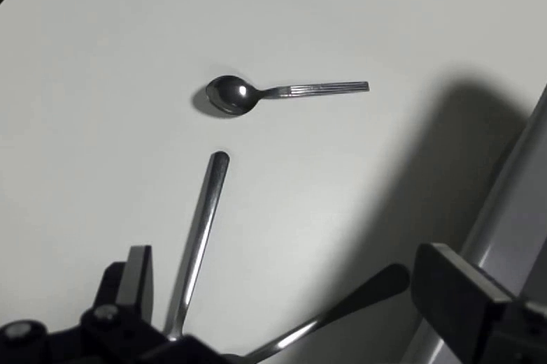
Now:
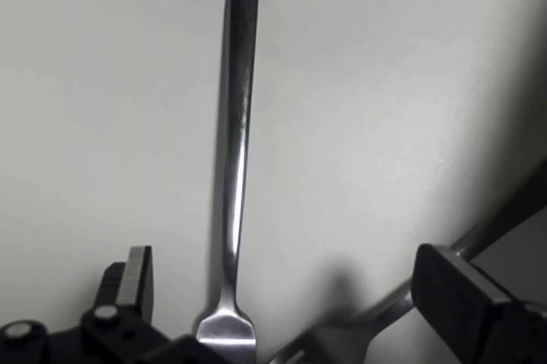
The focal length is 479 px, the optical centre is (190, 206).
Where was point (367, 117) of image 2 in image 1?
[275, 239]
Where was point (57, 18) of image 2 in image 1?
[110, 139]
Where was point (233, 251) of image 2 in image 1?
[186, 300]
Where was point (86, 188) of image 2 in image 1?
[106, 244]
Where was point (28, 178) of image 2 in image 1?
[71, 230]
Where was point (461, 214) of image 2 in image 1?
[314, 304]
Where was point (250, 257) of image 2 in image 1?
[194, 306]
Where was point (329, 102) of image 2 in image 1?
[256, 226]
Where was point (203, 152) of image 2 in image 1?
[180, 238]
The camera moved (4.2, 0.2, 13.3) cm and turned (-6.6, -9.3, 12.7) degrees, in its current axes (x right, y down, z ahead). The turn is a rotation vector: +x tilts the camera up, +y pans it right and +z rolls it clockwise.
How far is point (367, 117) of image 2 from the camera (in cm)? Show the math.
In image 1: (275, 239)
Lens distortion: small
Corrected for the turn = (275, 239) rotated by (6.6, 9.3, -12.7) degrees = (357, 155)
Shift in y = 155 - 117 = 38 px
Pixels from centre = 155 - 206 = -51 px
Depth = (focal length × move down - pixels from centre × move ahead) / shift = (479 × 0.2 - (-51) × 13.3) / 38 = (95.8 - (-678.3)) / 38 = 774.1 / 38 = 20.4 cm
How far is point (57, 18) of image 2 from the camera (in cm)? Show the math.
In image 1: (110, 139)
Lens distortion: small
Corrected for the turn = (110, 139) rotated by (6.6, 9.3, -12.7) degrees = (168, 94)
Shift in x = 168 - 57 = 111 px
Pixels from centre = 168 - 190 = -22 px
Depth = (focal length × move right - pixels from centre × move ahead) / shift = (479 × 4.2 - (-22) × 13.3) / 111 = (2011.8 - (-292.6)) / 111 = 2304.4 / 111 = 20.8 cm
